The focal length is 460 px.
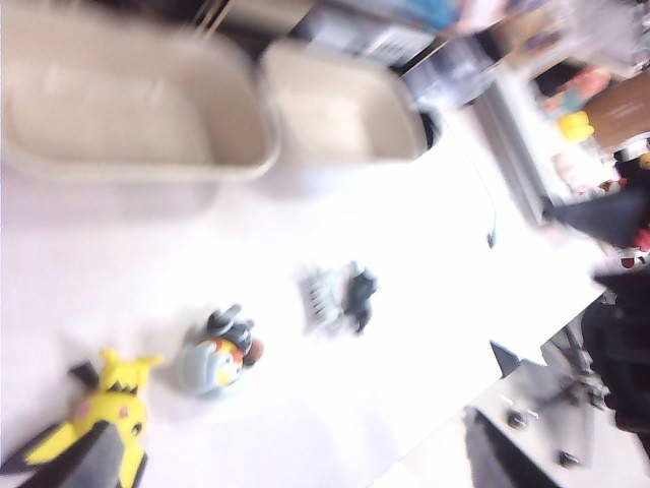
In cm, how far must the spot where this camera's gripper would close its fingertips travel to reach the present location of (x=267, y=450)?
22.6

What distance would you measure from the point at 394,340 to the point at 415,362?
0.105 ft

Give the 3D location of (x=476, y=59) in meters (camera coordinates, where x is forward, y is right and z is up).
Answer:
(0.495, 0.153, 0.198)

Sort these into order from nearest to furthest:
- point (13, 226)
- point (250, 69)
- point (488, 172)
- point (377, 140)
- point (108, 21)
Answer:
point (13, 226) < point (108, 21) < point (250, 69) < point (377, 140) < point (488, 172)

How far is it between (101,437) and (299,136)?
1.199 ft

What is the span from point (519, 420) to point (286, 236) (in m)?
1.671

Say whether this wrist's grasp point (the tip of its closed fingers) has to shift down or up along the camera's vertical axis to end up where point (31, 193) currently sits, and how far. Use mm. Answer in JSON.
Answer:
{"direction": "up", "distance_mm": 67}

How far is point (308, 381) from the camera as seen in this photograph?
0.337m

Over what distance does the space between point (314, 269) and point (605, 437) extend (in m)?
2.294

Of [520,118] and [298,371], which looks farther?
[520,118]

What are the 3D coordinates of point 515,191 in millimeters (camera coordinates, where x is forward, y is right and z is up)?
(718, 282, 83)

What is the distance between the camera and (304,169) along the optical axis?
417 mm

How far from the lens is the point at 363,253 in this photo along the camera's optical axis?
1.405 ft

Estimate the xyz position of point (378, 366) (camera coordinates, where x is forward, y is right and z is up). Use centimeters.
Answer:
(39.1, 3.8, -10.3)

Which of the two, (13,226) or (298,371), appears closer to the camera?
(13,226)

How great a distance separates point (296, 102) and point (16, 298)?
0.937 ft

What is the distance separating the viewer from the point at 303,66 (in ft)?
1.347

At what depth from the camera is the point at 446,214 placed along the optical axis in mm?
556

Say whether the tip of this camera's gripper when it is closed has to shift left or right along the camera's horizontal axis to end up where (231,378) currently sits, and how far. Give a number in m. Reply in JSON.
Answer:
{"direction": "left", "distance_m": 0.051}

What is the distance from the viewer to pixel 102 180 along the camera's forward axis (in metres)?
0.290

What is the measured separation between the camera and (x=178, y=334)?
286mm

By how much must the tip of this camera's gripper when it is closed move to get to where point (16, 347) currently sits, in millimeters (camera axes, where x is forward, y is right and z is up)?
(135, -148, -13)

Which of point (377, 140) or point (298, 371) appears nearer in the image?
point (298, 371)

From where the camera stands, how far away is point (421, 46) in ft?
1.520

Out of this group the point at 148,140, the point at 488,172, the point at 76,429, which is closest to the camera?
the point at 76,429

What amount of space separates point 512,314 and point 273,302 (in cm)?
35.8

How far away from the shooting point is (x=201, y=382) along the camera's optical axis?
0.258 m
